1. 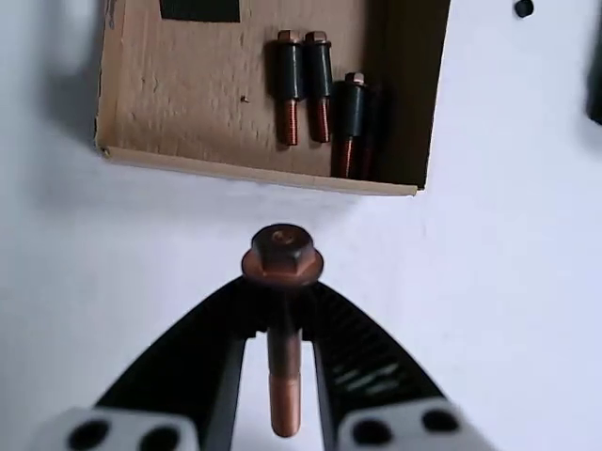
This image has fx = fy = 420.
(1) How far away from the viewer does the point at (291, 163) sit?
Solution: 0.307 meters
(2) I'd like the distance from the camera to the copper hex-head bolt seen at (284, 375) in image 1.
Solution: 0.129 meters
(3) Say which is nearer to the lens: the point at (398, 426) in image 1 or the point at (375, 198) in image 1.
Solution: The point at (398, 426) in image 1
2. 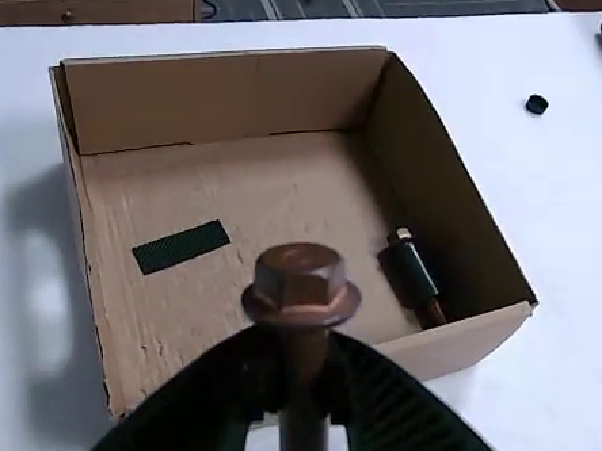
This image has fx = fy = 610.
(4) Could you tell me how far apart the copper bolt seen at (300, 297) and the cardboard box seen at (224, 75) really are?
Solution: 0.268 meters
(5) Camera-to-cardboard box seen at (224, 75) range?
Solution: 0.348 meters
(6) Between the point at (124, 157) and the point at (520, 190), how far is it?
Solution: 0.261 meters
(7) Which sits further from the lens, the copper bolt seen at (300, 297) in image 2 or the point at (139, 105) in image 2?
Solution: The point at (139, 105) in image 2
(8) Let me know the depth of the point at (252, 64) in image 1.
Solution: 0.295 meters
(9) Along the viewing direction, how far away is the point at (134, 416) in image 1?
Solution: 0.076 meters
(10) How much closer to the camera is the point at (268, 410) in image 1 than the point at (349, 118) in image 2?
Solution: 0.103 meters
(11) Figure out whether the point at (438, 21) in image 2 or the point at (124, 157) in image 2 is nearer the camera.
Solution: The point at (124, 157) in image 2
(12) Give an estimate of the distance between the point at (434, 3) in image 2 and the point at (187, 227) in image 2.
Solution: 1.964 meters
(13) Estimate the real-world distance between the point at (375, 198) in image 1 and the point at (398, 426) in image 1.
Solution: 0.270 meters
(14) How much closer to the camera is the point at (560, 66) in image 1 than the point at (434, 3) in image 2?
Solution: 1.682 meters
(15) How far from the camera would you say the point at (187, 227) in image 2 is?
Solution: 0.350 meters
